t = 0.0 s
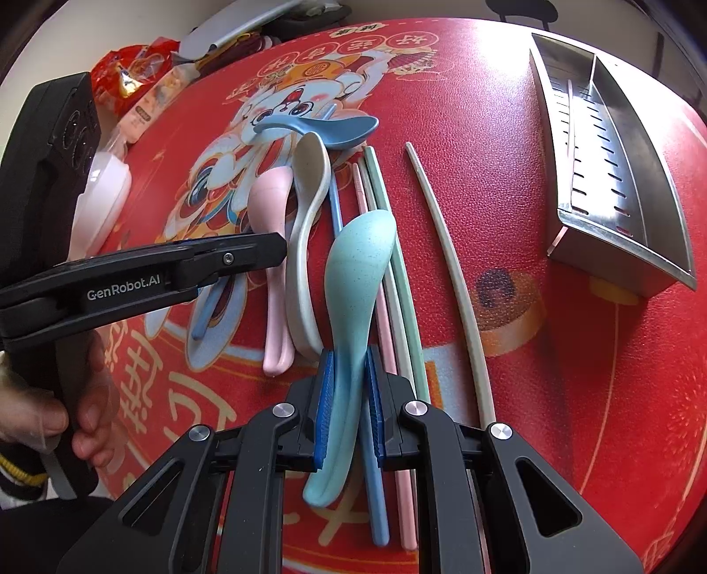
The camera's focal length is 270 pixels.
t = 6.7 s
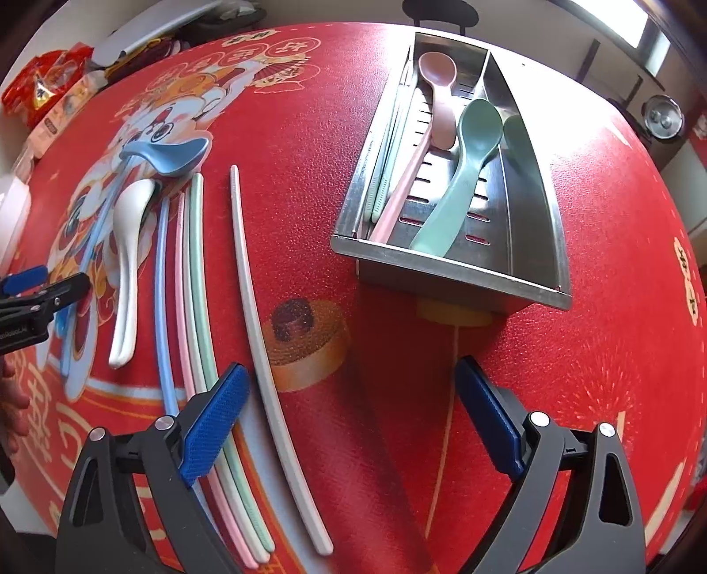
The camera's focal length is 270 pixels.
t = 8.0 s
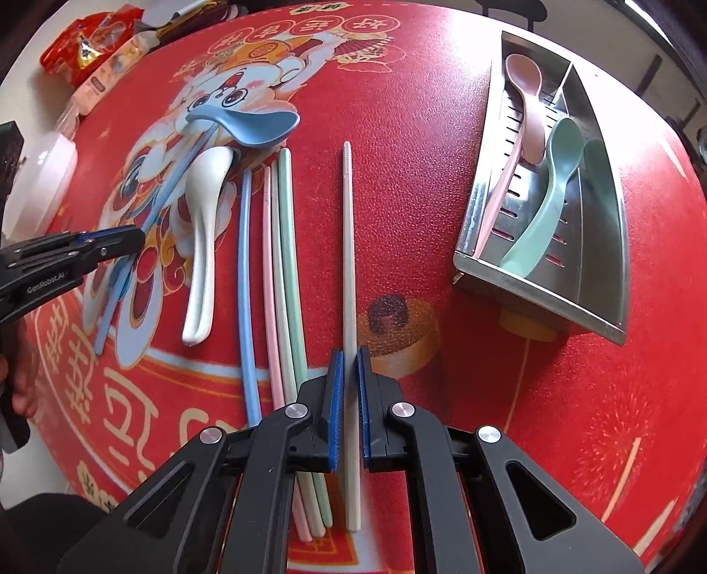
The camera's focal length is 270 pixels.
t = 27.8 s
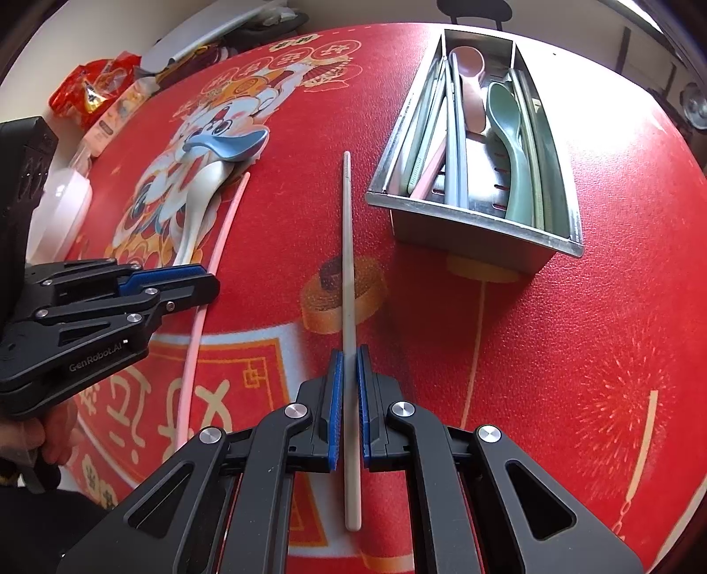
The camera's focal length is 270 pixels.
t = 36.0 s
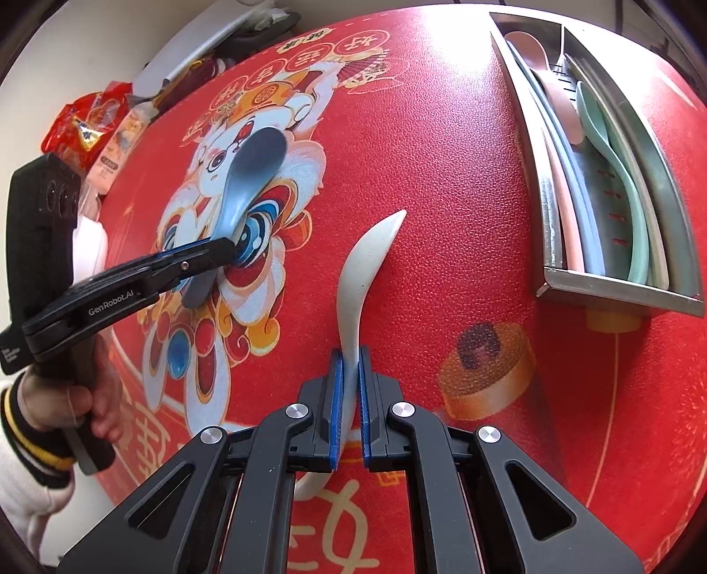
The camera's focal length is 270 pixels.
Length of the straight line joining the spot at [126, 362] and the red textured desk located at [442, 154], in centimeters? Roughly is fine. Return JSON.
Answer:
{"result_cm": 35}
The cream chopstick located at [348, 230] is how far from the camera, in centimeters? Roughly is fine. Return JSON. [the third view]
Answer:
{"result_cm": 14}
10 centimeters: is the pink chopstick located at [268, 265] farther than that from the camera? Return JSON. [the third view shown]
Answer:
{"result": true}
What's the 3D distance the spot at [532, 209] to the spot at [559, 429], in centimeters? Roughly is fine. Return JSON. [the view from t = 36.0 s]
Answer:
{"result_cm": 11}
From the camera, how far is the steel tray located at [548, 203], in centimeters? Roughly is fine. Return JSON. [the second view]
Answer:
{"result_cm": 10}
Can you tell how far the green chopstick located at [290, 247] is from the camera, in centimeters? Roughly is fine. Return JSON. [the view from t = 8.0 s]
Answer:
{"result_cm": 14}
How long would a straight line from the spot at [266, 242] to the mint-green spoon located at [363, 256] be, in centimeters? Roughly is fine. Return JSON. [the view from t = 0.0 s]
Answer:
{"result_cm": 5}
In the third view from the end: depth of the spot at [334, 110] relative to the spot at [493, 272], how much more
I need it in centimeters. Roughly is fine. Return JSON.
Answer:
{"result_cm": 8}
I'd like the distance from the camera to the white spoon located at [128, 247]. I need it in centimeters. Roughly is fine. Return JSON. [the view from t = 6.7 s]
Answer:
{"result_cm": 13}
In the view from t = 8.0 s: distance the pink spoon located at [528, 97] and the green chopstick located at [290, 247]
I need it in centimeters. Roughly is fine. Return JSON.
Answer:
{"result_cm": 21}
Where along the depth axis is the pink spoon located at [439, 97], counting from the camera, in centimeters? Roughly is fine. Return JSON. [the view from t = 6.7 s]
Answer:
{"result_cm": 16}
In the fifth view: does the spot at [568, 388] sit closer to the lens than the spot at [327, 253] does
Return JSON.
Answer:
{"result": true}
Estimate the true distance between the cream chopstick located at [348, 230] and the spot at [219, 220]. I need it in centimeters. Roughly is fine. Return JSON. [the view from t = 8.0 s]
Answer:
{"result_cm": 9}
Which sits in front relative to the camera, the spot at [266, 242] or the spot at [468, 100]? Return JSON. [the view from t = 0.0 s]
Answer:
{"result": "spot at [266, 242]"}
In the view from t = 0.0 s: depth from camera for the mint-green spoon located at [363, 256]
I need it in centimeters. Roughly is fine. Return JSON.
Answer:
{"result_cm": 12}
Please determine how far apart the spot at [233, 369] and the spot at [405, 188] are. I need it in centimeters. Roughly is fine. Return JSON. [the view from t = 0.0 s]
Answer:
{"result_cm": 15}
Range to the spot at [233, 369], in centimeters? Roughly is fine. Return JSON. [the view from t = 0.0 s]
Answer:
{"result_cm": 15}
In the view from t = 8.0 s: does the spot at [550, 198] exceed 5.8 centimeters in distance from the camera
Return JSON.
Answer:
{"result": true}
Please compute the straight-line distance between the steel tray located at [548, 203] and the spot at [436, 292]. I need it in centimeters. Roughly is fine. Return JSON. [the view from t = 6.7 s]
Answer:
{"result_cm": 7}
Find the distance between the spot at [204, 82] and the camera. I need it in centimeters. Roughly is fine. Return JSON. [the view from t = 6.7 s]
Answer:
{"result_cm": 22}
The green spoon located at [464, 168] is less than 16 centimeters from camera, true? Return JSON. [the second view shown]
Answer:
{"result": true}
